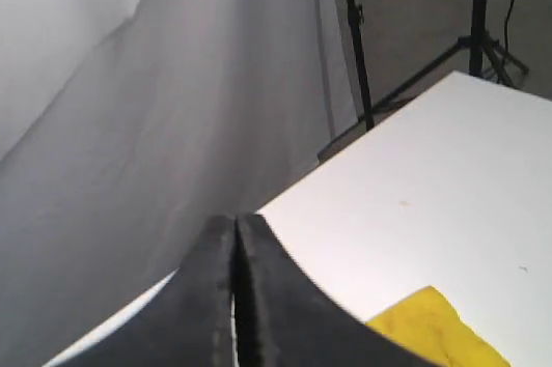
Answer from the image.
Q: In the wrist camera image, what side-to-side and up-down translation aligns the tool tip with the yellow sponge in millimeters? A rough figure will do.
A: right: 182 millimeters; down: 267 millimeters
Q: Determine if the end effector, advanced 100 millimeters along its pointing direction, would still be short of the yellow sponge.
A: yes
